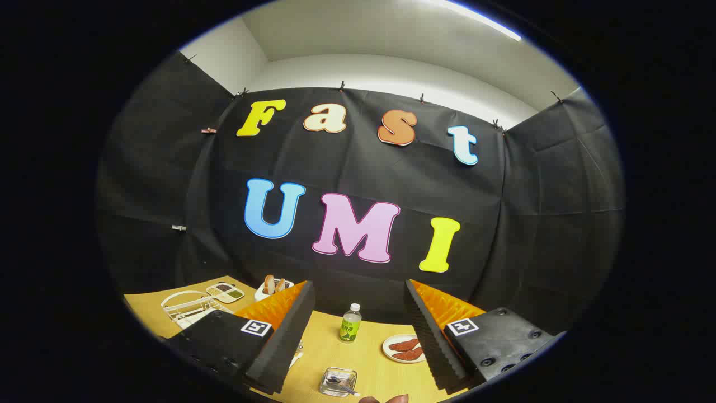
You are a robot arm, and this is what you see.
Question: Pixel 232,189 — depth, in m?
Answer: 0.793 m.

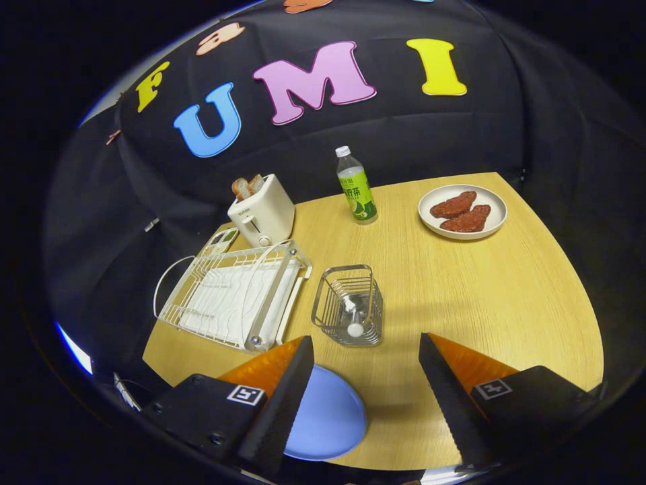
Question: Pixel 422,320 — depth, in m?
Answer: 0.277 m.

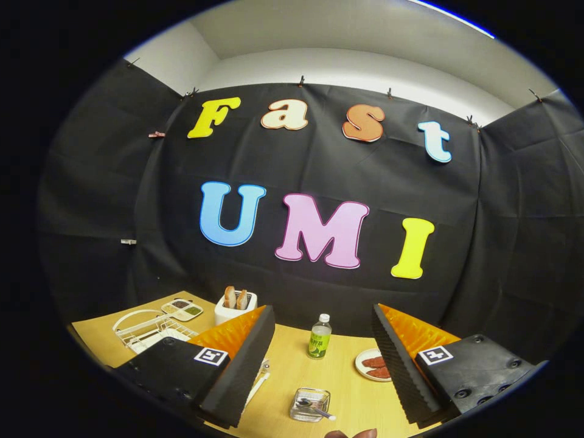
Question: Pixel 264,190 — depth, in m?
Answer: 0.824 m.

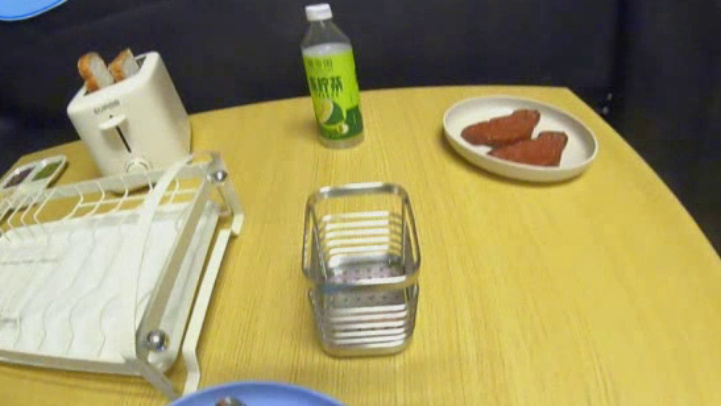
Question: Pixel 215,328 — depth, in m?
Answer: 0.337 m.

